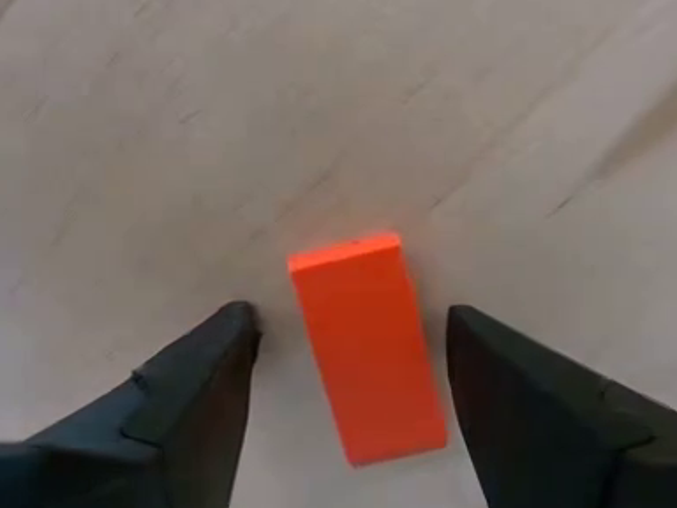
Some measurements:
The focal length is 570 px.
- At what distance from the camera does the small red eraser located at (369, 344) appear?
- It's about 97 mm away.
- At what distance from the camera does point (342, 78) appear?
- It's about 84 mm away.
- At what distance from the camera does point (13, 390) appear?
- It's about 97 mm away.
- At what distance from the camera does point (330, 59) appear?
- It's about 83 mm away.
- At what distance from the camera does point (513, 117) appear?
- It's about 88 mm away.
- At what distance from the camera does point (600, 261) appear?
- It's about 97 mm away.
